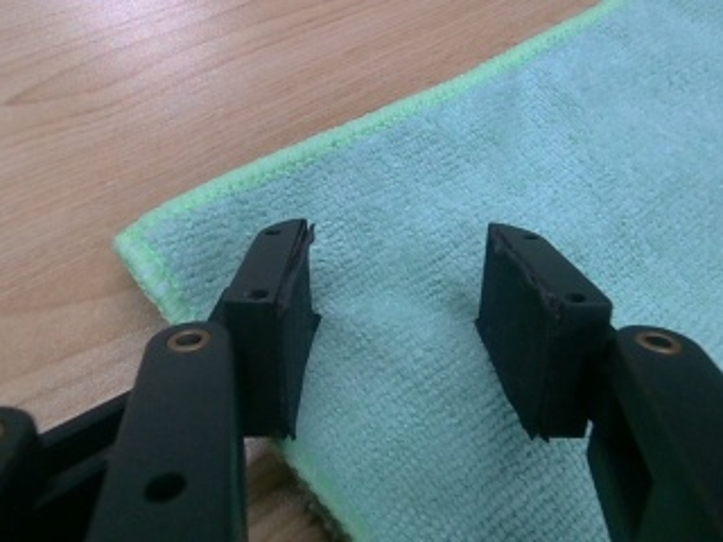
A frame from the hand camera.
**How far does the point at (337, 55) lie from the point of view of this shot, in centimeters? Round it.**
15 cm.

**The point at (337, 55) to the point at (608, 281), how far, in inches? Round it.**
4 in.

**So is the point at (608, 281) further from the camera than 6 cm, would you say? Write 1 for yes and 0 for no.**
1

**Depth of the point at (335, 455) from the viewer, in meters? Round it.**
0.09 m.

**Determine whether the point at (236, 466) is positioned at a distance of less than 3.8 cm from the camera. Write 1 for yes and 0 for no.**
0

